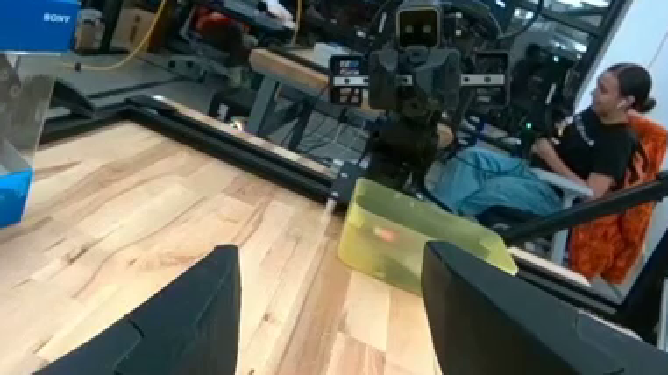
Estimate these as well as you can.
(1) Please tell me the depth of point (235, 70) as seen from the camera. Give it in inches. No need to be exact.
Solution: It's roughly 155 in from the lens.
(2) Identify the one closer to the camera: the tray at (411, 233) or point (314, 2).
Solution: the tray at (411, 233)
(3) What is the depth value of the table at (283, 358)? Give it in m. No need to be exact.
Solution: Estimated at 0.41 m.
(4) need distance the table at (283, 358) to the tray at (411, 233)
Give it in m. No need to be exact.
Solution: Around 0.24 m.
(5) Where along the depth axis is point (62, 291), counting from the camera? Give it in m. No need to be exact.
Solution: 0.38 m.
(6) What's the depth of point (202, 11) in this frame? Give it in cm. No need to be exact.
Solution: I'd estimate 392 cm.
